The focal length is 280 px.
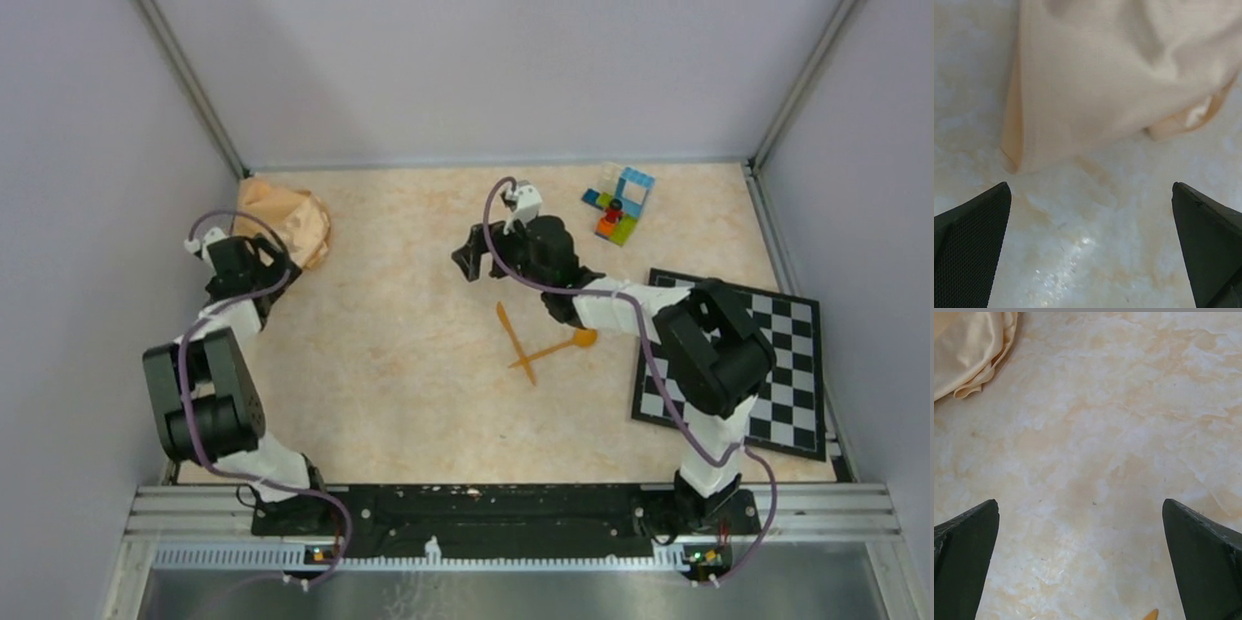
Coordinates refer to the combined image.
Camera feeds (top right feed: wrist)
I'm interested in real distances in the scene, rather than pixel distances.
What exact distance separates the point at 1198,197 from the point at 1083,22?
14.9 cm

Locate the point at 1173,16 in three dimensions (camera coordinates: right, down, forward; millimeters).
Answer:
(59, -94, 188)

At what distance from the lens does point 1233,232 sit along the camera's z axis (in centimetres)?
8.3

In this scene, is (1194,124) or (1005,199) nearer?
(1005,199)

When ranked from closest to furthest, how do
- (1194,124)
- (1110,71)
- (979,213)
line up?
1. (979,213)
2. (1110,71)
3. (1194,124)

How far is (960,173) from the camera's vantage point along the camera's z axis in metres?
0.181

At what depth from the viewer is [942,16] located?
0.173 meters

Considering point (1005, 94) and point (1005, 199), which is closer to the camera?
point (1005, 199)

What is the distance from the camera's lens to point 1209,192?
255 mm

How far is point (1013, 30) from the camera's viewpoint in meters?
0.188

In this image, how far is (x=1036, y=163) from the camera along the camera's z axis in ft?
0.641

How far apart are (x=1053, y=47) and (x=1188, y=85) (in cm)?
10.7

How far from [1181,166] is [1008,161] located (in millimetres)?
146

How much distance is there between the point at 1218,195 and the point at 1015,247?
0.188 meters

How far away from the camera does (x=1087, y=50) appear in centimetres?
20.4

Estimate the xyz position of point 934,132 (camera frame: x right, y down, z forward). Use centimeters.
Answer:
(-9.7, -1.4, 17.5)

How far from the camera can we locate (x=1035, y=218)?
0.656ft
